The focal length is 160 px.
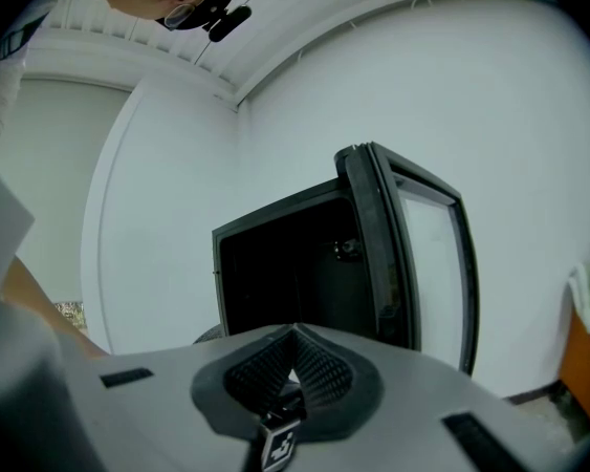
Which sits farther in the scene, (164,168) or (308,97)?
(308,97)

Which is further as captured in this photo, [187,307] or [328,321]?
[187,307]

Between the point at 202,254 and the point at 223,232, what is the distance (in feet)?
2.208

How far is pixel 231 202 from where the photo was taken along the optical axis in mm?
1139

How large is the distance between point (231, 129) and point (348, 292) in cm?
164.7

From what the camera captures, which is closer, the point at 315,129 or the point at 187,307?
the point at 187,307

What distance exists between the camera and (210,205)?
100.3cm

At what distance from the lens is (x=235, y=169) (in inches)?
48.88

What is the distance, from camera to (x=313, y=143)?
88.2 centimetres

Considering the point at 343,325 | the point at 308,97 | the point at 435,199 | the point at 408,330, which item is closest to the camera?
the point at 408,330

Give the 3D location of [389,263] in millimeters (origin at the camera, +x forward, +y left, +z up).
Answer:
(130, -86, -25)

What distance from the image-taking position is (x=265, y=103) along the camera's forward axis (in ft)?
4.022

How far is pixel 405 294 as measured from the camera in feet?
0.388

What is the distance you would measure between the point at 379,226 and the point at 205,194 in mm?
1132

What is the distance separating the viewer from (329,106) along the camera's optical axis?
33.03 inches

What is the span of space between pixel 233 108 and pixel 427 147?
1.779 meters

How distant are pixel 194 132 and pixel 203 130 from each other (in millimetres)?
98

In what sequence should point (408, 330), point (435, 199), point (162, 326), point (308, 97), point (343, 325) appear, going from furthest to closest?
point (308, 97) > point (162, 326) > point (343, 325) > point (435, 199) > point (408, 330)

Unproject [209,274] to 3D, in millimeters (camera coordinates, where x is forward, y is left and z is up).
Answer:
(884, 527, -231)

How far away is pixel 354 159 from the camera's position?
0.163 meters

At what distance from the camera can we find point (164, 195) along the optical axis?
77.2cm

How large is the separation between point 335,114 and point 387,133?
1.138 ft

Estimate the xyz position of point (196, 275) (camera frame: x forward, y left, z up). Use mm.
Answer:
(824, 578, -226)
